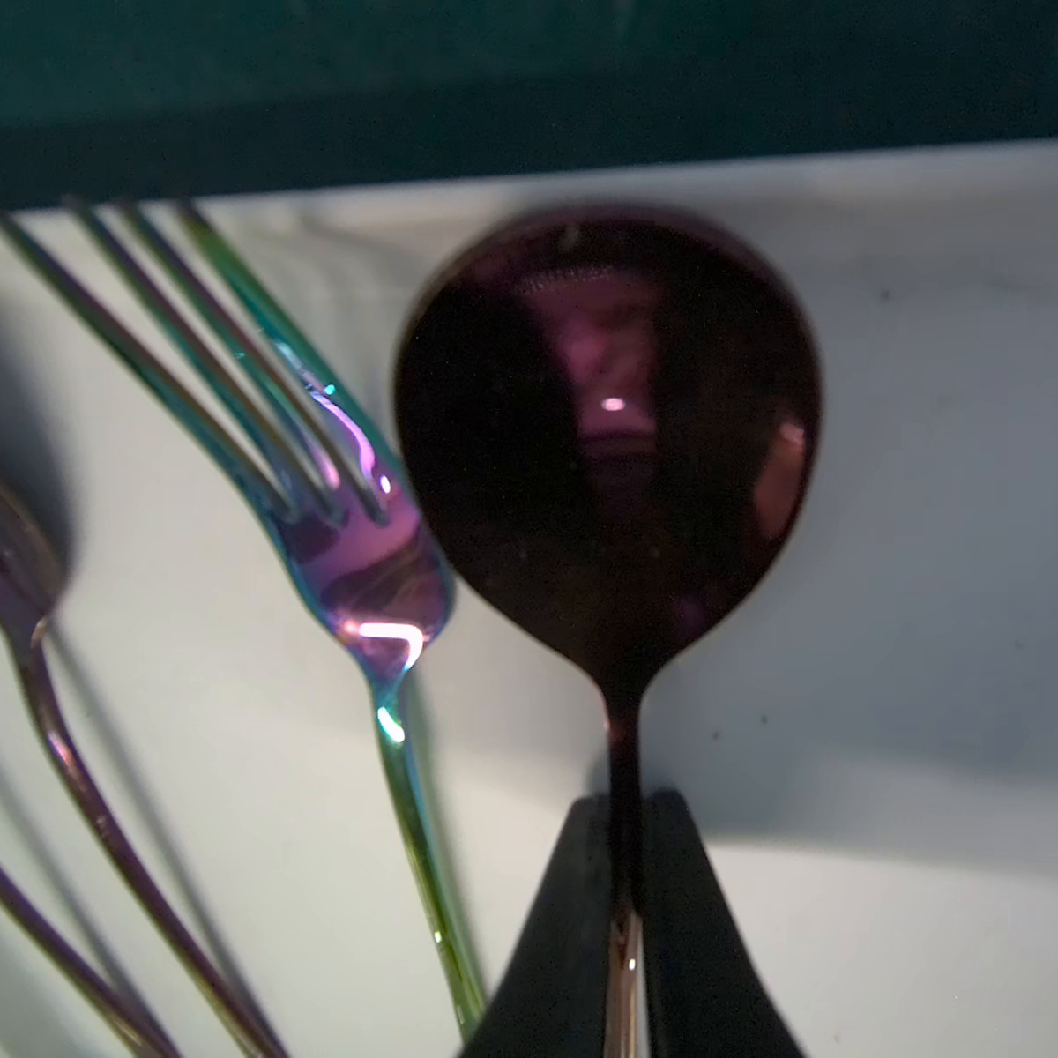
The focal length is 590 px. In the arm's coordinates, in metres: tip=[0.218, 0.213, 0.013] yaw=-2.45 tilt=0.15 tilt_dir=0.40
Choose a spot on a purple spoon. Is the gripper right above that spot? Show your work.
Purple spoon: at (606, 441)
Where the gripper would land: (642, 850)
Offset right in the picture ≈ -0.005 m
Offset up in the picture ≈ 0.065 m
Picture right, in the arm's axes = (cos(yaw), sin(yaw)) = (cos(-2.45), sin(-2.45)) = (-0.770, -0.638)
Picture up, in the arm's axes = (-sin(yaw), cos(yaw)) = (0.638, -0.770)
Move = offset right × picture right + offset up × picture up = -0.005 × (-0.770, -0.638) + 0.065 × (0.638, -0.770) = (0.045, -0.047) m
Goal = tip + move = (0.218, 0.213) + (0.045, -0.047) = (0.263, 0.166) m
Length of the move = √(0.045² + (-0.047)²) = 0.065 m
Lined up (within 0.02 m)? 0.065 ≥ 0.02, so no
